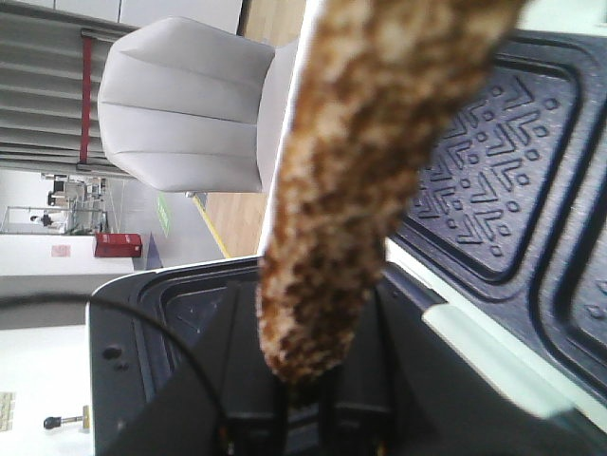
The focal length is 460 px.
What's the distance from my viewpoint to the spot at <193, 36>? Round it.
128 cm
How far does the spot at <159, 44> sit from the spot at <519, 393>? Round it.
130 cm
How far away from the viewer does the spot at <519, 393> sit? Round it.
20 cm
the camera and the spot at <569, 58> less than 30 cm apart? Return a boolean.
true
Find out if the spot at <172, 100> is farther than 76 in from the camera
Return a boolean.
false
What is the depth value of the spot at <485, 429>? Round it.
6 cm
